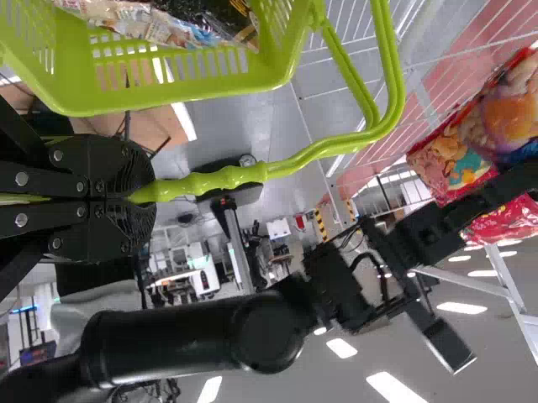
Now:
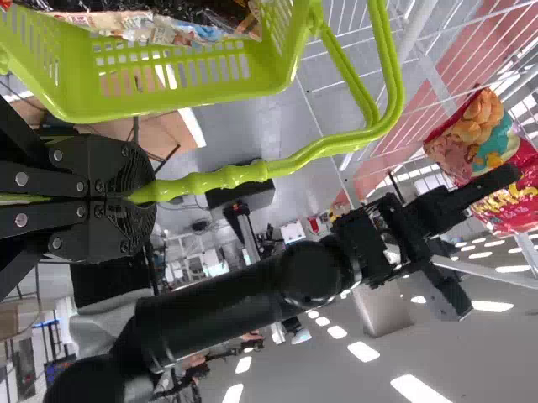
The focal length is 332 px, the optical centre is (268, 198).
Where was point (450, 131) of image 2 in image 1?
[431, 145]
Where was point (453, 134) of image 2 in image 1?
[433, 149]
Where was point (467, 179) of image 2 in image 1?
[444, 192]
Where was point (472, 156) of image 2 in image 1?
[449, 171]
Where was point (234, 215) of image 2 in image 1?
[221, 209]
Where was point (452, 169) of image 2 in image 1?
[431, 181]
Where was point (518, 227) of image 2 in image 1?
[487, 239]
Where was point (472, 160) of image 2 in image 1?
[448, 175]
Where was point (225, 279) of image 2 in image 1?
moved
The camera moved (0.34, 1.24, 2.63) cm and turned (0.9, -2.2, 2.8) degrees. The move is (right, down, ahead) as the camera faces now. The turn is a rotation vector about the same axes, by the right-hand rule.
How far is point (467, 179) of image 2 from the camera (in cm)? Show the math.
Match in image 1: (444, 192)
Lens distortion: small
Without the rotation = (444, 192) rotated by (-0.9, 2.2, -2.8) degrees = (460, 188)
Parallax in y = 188 - 179 = 9 px, too small to triangulate
Estimated depth ≈ 51.8 cm
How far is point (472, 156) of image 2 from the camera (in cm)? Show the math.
Match in image 1: (449, 171)
Lens distortion: small
Without the rotation = (449, 171) rotated by (-0.9, 2.2, -2.8) degrees = (464, 166)
Parallax in y = 166 - 156 = 10 px
Pixels from centre = 166 - 198 = -32 px
Depth = (focal length * move down - pixels from centre * move ahead) / parallax = (332 * 1.24 - (-32) * 2.63) / 10 = (411.68 - (-84.16)) / 10 = 495.84 / 10 = 49.6 cm
